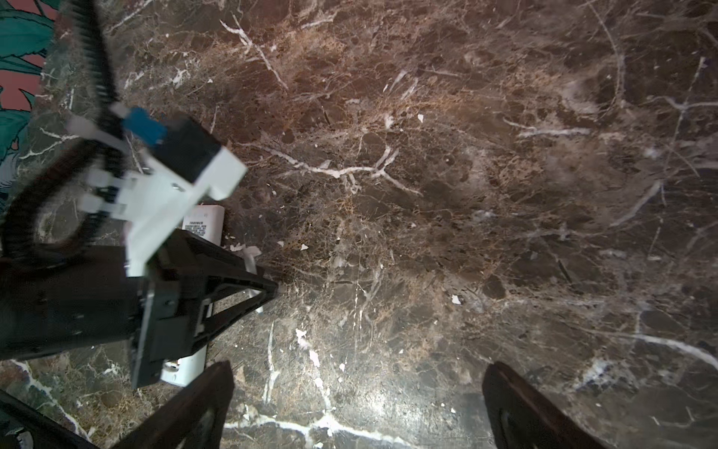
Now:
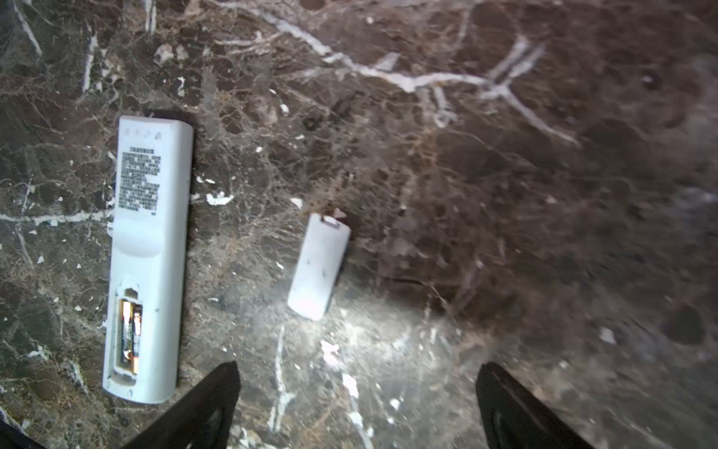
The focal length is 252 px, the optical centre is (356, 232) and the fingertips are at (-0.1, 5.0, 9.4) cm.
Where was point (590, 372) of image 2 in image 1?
[451, 324]
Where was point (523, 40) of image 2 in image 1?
[388, 148]
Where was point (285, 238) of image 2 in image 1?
[274, 266]
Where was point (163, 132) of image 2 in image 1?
[208, 212]
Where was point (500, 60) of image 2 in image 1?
[379, 158]
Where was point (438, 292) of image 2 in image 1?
[361, 287]
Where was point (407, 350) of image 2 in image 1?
[346, 327]
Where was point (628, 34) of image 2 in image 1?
[435, 141]
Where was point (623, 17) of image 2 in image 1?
[431, 133]
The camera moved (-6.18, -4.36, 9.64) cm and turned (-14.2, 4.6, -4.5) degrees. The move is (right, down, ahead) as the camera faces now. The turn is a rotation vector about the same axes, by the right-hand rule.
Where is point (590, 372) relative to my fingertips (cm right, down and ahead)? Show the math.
In image 1: (451, 324)
Lens distortion: small
Corrected for the turn = (451, 324) rotated by (14.2, -4.6, 4.5) degrees = (419, 262)
Disparity in x = 419 - 590 = -171 px
Pixels from centre = 419 - 356 = 63 px
Depth = (focal length * move right - pixels from centre * move ahead) / disparity = (252 * (-6.18) - 63 * 9.64) / (-171) = (-1557.36 - 607.32) / (-171) = -2164.68 / (-171) = 12.7 cm
Right of the camera ~ 11.9 cm
Down from the camera ~ 6.6 cm
From the fingertips = (right, down, depth) - fingertips = (11.9, 6.6, 12.7) - (-0.1, 5.0, 9.4) = (12.0, 1.6, 3.3) cm
Would closing now pinch that exact spot? no
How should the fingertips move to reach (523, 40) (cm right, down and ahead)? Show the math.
In image 1: (388, 148)
Lens distortion: small
Corrected for the turn = (388, 148) rotated by (14.2, -4.6, 4.5) degrees = (380, 74)
Disparity in x = 380 - 523 = -143 px
Pixels from centre = 380 - 356 = 24 px
Depth = (focal length * move right - pixels from centre * move ahead) / disparity = (252 * (-6.18) - 24 * 9.64) / (-143) = (-1557.36 - 231.36) / (-143) = -1788.72 / (-143) = 12.5 cm
Right of the camera ~ 8.3 cm
Down from the camera ~ -8.9 cm
From the fingertips = (right, down, depth) - fingertips = (8.3, -8.9, 12.5) - (-0.1, 5.0, 9.4) = (8.4, -13.9, 3.1) cm
Would closing now pinch that exact spot? no
